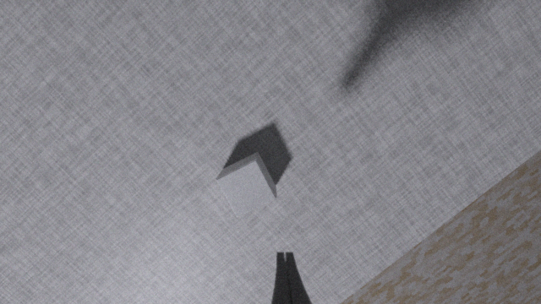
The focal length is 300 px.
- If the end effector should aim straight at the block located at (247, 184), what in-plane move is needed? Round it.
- Left by 2 centimetres, up by 1 centimetre.
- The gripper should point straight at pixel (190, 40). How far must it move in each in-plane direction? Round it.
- Left by 6 centimetres, up by 11 centimetres.
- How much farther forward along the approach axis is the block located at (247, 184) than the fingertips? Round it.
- 7 centimetres.
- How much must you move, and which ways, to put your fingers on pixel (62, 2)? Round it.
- Left by 15 centimetres, up by 13 centimetres, forward by 10 centimetres.
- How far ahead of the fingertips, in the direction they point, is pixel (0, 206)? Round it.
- 10 centimetres.
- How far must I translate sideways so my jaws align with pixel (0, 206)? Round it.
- Left by 21 centimetres.
